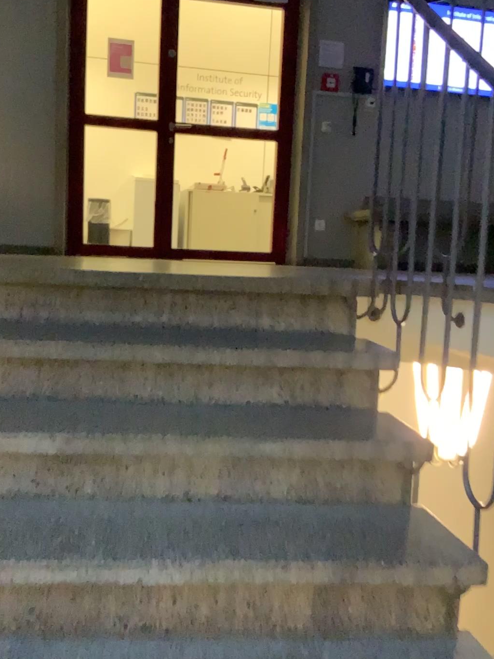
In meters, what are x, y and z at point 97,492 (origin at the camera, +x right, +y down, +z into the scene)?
(-0.34, 0.37, 1.75)

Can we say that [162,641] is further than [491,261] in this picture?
No

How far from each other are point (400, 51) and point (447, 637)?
1.62m

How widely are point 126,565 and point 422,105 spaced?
159 cm

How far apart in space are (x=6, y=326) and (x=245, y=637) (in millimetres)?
999

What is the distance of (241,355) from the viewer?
2.05 m

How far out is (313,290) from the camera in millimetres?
2341

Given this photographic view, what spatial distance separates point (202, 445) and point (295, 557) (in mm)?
377

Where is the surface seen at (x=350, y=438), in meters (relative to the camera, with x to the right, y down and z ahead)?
(0.25, 0.26, 1.86)

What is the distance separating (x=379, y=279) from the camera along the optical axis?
2.37 meters

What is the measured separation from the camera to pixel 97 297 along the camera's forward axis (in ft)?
7.47

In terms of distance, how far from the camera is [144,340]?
203cm

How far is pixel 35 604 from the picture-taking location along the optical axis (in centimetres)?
144

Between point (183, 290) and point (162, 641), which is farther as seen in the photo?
point (183, 290)

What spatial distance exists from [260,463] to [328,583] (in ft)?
1.23

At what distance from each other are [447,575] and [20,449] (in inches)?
36.6

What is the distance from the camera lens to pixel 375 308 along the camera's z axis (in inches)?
95.3

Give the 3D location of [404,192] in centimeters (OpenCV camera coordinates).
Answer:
(47, -41, 234)

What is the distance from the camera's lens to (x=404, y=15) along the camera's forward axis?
232cm

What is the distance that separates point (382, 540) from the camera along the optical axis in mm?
1605
